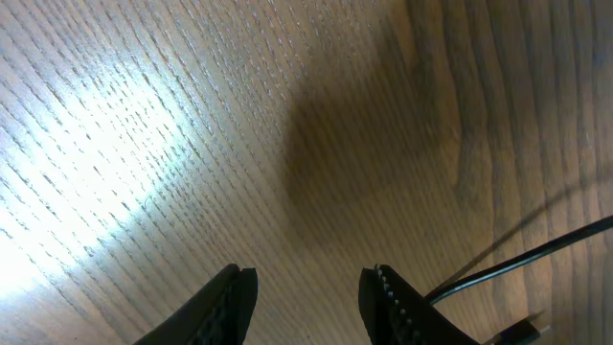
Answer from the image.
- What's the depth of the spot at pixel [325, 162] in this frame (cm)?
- around 13.3 cm
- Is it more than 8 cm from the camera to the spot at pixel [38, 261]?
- yes
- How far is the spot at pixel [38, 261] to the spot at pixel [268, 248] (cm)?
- around 9.7 cm
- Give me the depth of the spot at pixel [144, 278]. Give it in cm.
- around 14.1 cm
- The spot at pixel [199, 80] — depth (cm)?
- around 11.5 cm
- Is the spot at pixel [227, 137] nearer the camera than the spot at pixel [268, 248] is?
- yes
